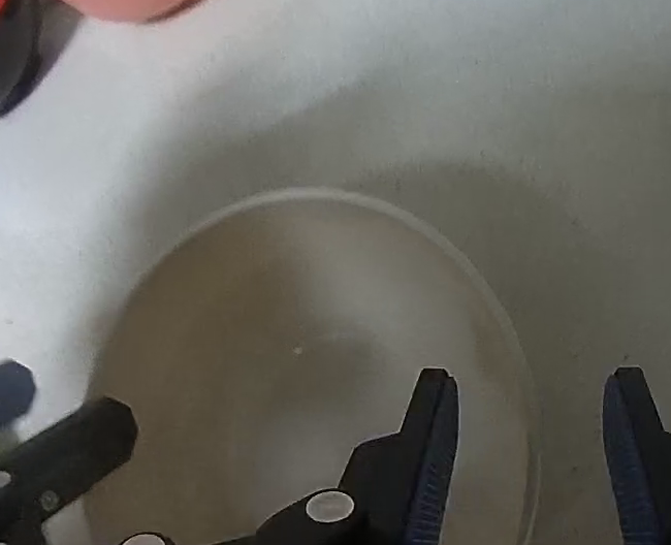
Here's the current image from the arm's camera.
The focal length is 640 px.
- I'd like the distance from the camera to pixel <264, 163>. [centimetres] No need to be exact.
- 24 cm
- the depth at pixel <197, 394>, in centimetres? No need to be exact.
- 18 cm
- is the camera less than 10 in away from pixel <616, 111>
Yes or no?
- yes
